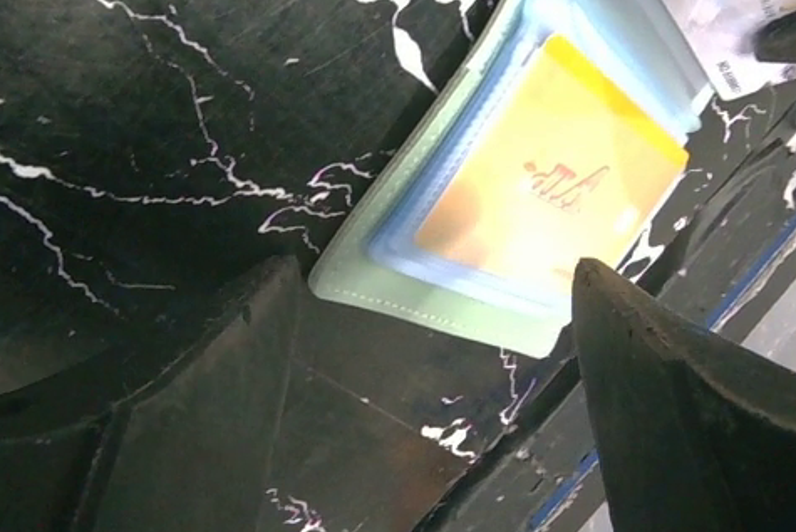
Does dragging the orange-yellow card seen at column 558, row 187 leftward take it away from the middle of the image? -> no
Dragging the orange-yellow card seen at column 558, row 187 to the left in the image: toward the centre or away from the centre? -> toward the centre
